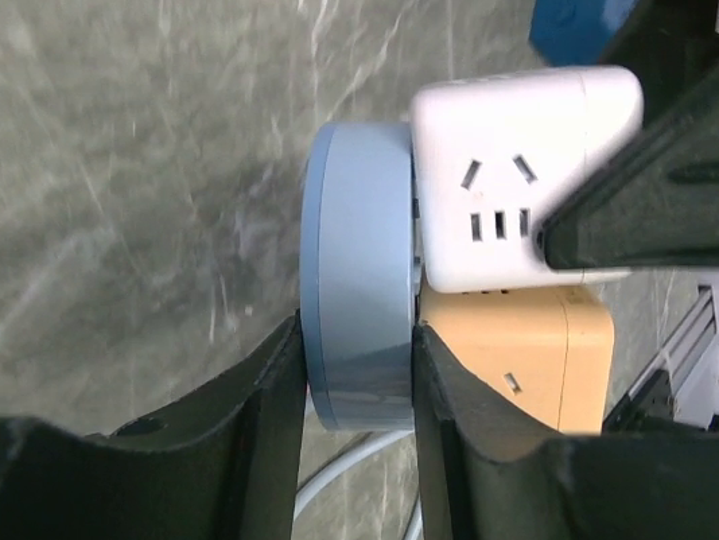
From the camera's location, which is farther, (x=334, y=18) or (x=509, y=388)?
(x=334, y=18)

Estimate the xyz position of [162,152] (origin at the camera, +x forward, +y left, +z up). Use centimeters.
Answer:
(22.5, 8.3, 4.9)

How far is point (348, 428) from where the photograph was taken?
15.0 centimetres

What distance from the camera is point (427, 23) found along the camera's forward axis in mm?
325

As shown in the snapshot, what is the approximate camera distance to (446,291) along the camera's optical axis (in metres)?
0.149

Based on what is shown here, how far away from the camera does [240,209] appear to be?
248mm

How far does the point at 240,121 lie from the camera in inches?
9.72

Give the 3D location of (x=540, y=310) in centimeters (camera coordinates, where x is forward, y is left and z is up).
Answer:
(15.9, -5.6, -1.2)

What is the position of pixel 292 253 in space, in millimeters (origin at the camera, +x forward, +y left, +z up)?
(267, 33, 8)

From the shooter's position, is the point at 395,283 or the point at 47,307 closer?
the point at 395,283

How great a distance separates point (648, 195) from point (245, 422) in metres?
0.103

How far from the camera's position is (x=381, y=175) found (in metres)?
0.138

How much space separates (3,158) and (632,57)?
0.219 metres

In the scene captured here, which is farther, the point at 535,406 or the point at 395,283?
the point at 535,406

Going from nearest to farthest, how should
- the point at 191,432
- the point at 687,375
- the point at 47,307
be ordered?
the point at 191,432 → the point at 47,307 → the point at 687,375

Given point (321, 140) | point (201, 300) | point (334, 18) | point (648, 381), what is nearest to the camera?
point (321, 140)

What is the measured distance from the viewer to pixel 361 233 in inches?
5.20

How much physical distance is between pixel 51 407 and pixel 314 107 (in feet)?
0.587

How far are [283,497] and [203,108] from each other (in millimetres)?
180

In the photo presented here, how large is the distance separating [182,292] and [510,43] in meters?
0.299

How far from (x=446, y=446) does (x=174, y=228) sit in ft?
0.606

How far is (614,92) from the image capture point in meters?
0.122

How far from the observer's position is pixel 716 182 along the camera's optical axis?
11.8 centimetres
